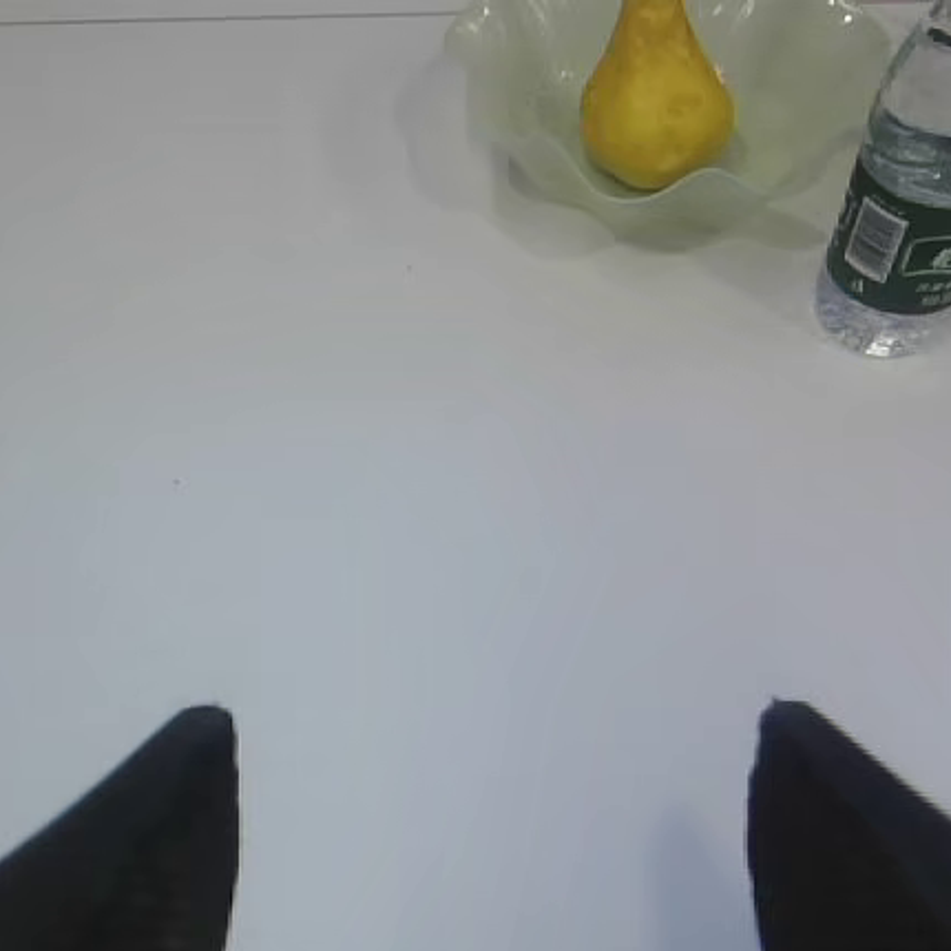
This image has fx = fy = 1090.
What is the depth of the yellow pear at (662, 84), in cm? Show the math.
Real span ≈ 6.5 cm
Edges: (582, 125), (708, 61)
Span in pixels = sqrt((708 - 582)^2 + (125 - 61)^2) = 141 px
Distance = focal length * real span / span in pixels = 1090 * 6.5 / 141 = 50.2 cm
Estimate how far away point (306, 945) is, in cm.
32.7
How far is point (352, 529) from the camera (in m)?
0.42
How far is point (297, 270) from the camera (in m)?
0.52
